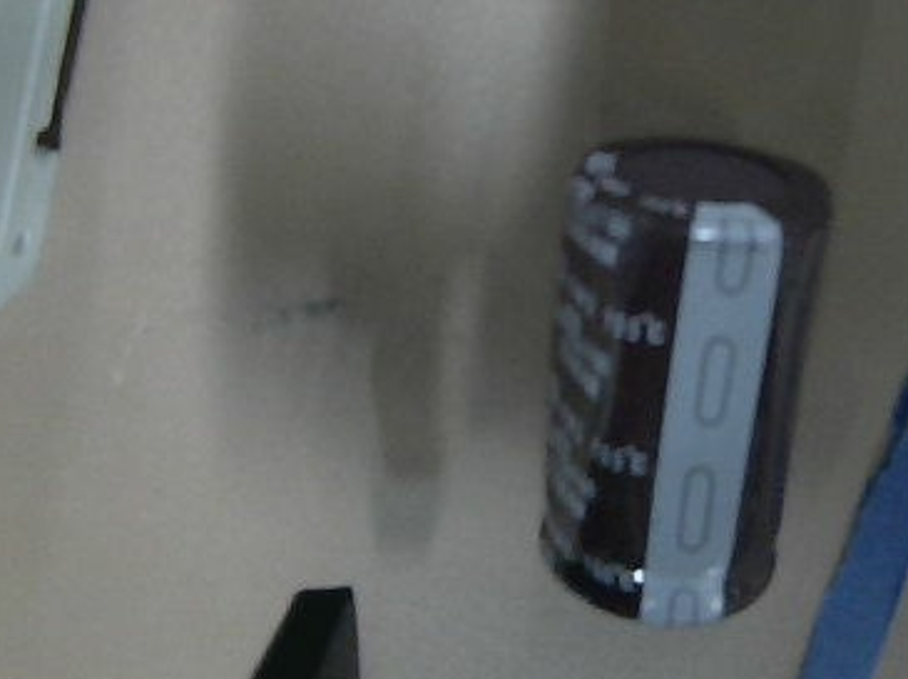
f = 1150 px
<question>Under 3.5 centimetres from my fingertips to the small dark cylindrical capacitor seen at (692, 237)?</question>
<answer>No</answer>
